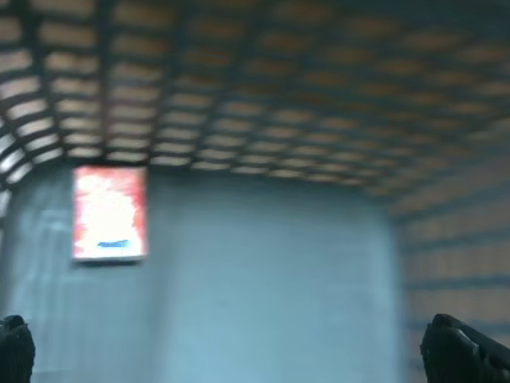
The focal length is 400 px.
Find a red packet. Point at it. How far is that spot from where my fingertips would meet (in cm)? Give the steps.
Where the fingertips would meet: pixel (226, 338), depth ≈ 9.5 cm
Red packet: pixel (109, 211), depth ≈ 31.1 cm
Ahead = object depth - fingertip depth = 31.1 - 9.5 = 21.6 cm
Right of the fingertips ≈ -9.3 cm
Down from the fingertips ≈ -2.2 cm
Total distance = sqrt(ahead^2 + right^2 + down^2) = sqrt(21.6^2 + (-9.3)^2 + (-2.2)^2) = 23.6 cm
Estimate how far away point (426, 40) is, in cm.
20.5
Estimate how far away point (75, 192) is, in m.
0.336
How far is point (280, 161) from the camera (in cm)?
33.8
